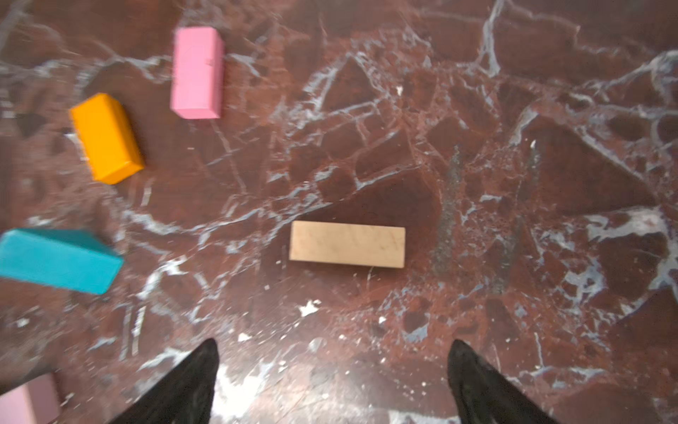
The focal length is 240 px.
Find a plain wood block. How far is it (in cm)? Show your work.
Pixel: (321, 242)
Opposite edges: (290, 240), (404, 248)
Size in the image = sqrt((404 - 290)**2 + (248 - 240)**2) = 114 px
Real size ~ 7.5 cm
Depth = focal length * real size / size in the image = 240 * 7.5 / 114 = 15.8 cm
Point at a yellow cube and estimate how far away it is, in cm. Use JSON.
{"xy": [100, 118], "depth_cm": 17.7}
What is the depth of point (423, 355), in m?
0.16
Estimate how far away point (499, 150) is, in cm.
17.4
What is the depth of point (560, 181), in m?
0.17
